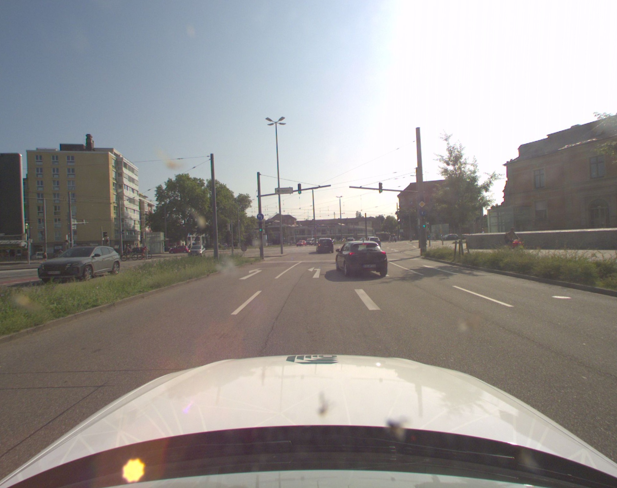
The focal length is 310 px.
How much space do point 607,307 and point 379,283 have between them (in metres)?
5.55

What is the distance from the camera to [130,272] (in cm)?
1309

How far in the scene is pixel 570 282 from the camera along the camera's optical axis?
29.5 feet

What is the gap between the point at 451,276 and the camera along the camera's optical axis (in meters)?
12.0

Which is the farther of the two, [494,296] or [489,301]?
[494,296]

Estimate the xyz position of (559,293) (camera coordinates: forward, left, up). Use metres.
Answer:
(8.06, -6.47, -1.25)

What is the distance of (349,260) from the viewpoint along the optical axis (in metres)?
11.8

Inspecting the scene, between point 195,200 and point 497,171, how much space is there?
226 feet

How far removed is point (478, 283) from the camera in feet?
33.1

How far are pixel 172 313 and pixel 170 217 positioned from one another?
252 ft

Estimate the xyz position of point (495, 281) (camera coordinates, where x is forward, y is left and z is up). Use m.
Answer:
(10.29, -6.18, -1.23)

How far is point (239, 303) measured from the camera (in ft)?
24.9

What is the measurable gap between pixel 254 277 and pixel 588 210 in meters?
41.1

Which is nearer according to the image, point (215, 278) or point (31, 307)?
point (31, 307)

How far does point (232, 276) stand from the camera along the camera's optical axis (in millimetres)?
13504

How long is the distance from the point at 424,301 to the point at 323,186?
19804 mm

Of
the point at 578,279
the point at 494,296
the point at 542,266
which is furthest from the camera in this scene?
the point at 542,266

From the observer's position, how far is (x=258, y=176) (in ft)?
84.9

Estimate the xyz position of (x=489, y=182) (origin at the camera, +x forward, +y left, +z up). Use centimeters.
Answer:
(1698, -989, 336)

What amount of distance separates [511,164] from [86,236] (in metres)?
81.4

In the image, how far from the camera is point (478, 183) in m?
17.5

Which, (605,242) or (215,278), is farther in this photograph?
(605,242)

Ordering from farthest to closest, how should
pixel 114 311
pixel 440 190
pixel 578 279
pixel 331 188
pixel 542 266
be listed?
1. pixel 331 188
2. pixel 440 190
3. pixel 542 266
4. pixel 578 279
5. pixel 114 311
